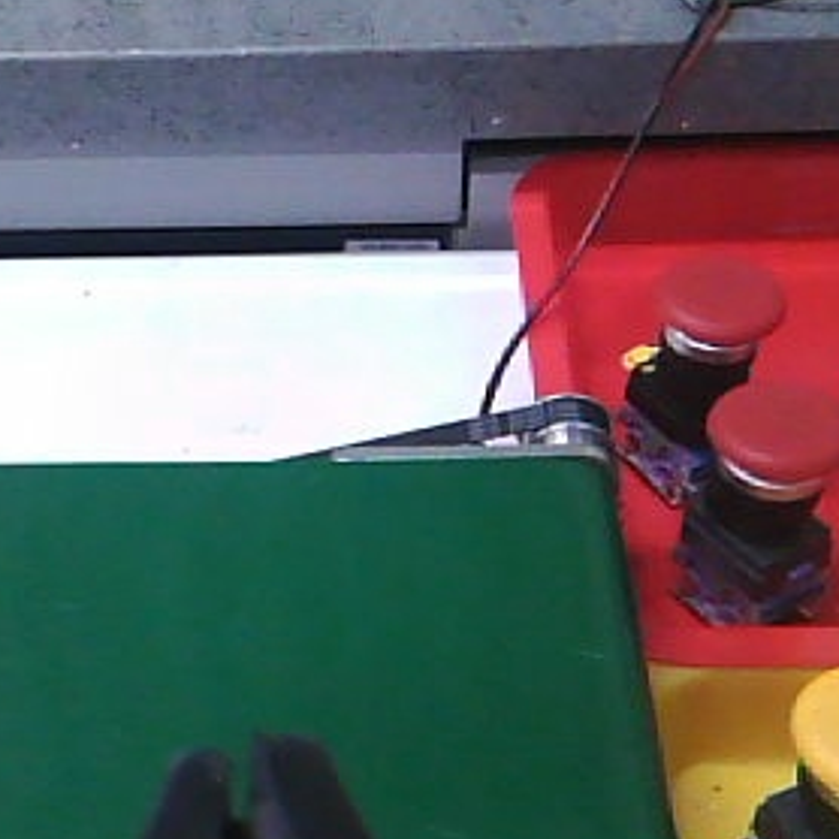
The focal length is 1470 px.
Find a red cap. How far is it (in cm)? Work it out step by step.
Position in the image: (719, 297)
Opposite edges: (659, 300), (783, 300)
Apparent size = 783 - 659 = 124 px
Physical size: about 3.6 cm
Depth = focal length * physical size / apparent size = 1470 * 3.6 / 124 = 42.7 cm
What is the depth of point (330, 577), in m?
0.385
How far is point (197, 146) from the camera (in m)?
0.564
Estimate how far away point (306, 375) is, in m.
0.550
